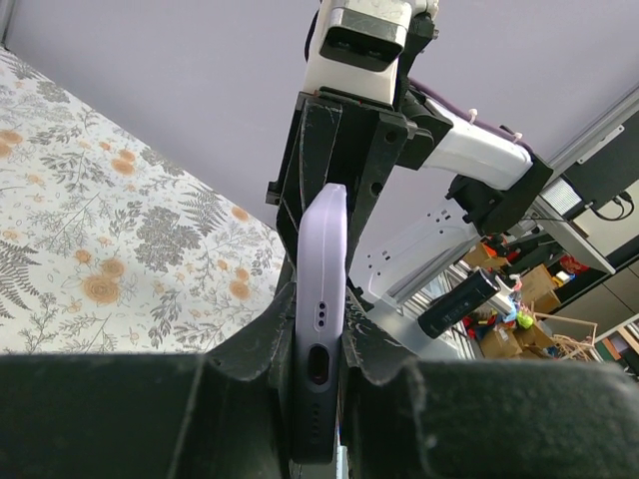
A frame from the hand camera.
> Determine whether the surface at [213, 124] is located at a distance greater than 1000mm from the camera.
No.
> From the viewpoint of this shot, is the surface at [361, 290] under 250mm away?
No.
> nearer the camera? the surface at [526, 42] or the surface at [516, 402]
Tell me briefly.
The closer one is the surface at [516, 402].
> If you stretched a string from the surface at [58, 59] straight to the surface at [516, 402], how long would it be? Tell me briefly.
My estimate is 988mm.
> i need the depth for the surface at [470, 38]
Tell me briefly.
The depth is 700mm.
> If I'm looking through this camera, how far away is the surface at [58, 59]? Tell me briefly.
768mm from the camera.
> How much distance separates the camera from the surface at [182, 91]? Tell me briefly.
About 784mm.
